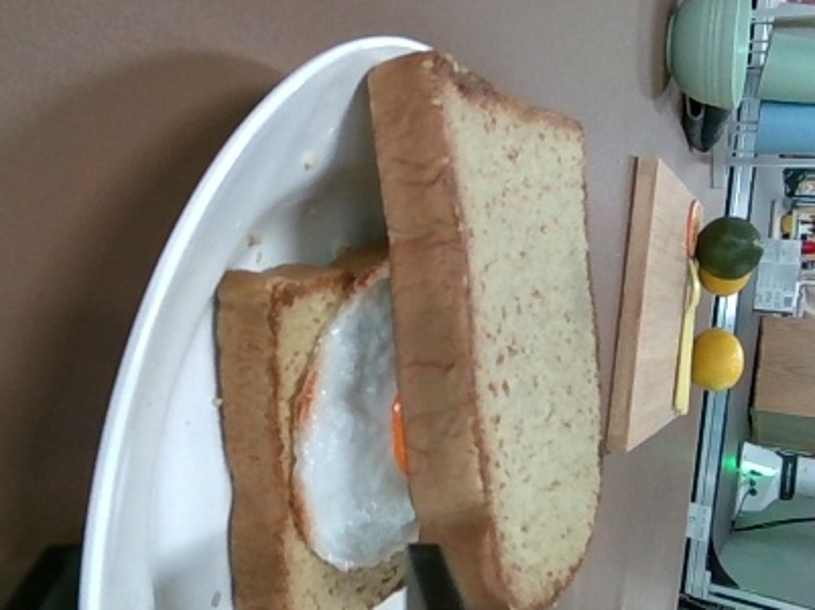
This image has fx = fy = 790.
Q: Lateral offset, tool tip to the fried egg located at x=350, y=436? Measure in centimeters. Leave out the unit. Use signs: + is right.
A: +2.4
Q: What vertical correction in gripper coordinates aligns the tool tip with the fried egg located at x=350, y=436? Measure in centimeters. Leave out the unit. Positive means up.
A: +2.1
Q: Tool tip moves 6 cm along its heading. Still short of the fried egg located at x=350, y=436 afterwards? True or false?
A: false
